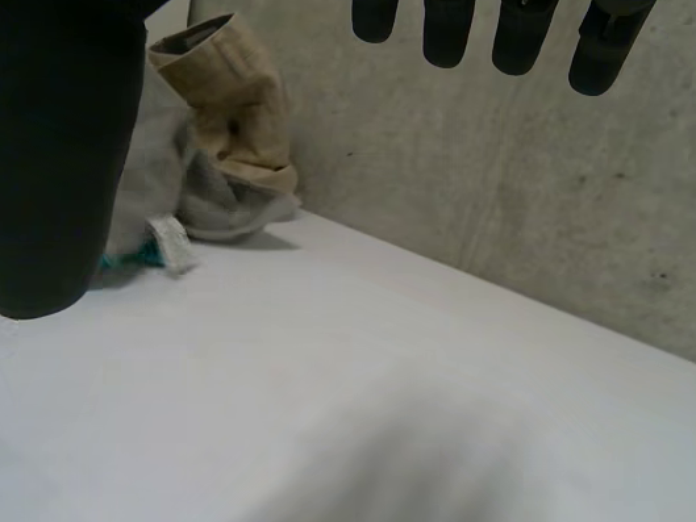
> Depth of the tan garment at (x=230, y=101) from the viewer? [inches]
about 22.9 in
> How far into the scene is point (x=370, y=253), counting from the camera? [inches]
about 25.1 in
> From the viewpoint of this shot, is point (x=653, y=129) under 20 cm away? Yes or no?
no
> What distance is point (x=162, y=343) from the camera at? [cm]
about 32.9 cm
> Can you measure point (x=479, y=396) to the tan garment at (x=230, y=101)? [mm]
about 416 mm
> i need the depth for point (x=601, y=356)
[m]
about 0.491 m
